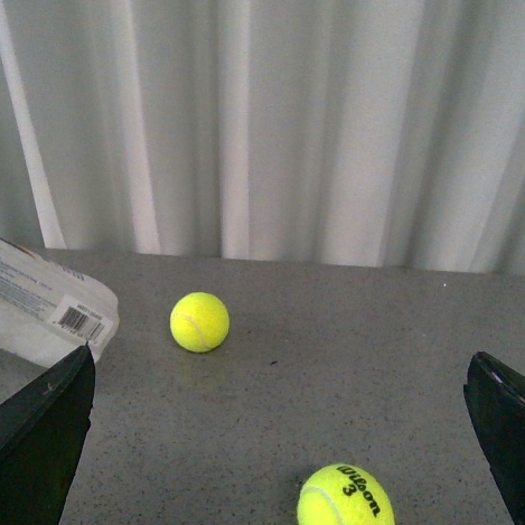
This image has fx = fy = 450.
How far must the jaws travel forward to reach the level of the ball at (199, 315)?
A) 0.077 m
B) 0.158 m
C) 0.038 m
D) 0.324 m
D)
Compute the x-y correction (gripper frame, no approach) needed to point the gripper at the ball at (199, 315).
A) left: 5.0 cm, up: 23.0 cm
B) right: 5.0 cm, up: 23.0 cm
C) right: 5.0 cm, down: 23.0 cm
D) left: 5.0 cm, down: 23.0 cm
D)
